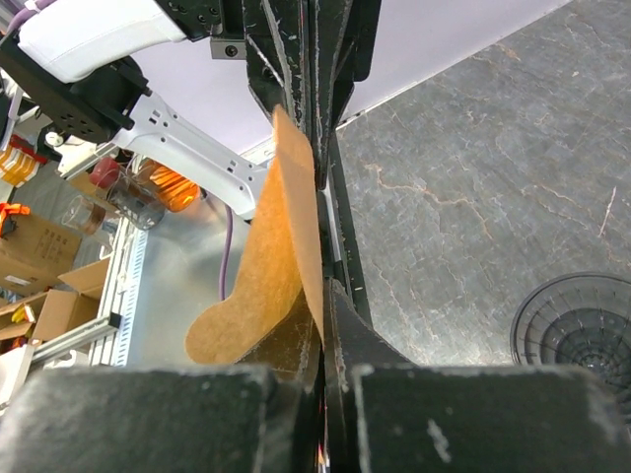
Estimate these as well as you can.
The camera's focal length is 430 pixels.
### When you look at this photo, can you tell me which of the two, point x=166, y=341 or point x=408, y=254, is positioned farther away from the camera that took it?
Point x=166, y=341 is further away.

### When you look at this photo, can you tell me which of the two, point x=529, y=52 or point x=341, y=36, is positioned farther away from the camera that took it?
Point x=529, y=52 is further away.

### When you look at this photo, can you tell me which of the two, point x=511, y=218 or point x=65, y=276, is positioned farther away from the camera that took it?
Point x=65, y=276 is further away.

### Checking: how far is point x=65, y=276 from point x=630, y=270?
It's about 1481 mm.

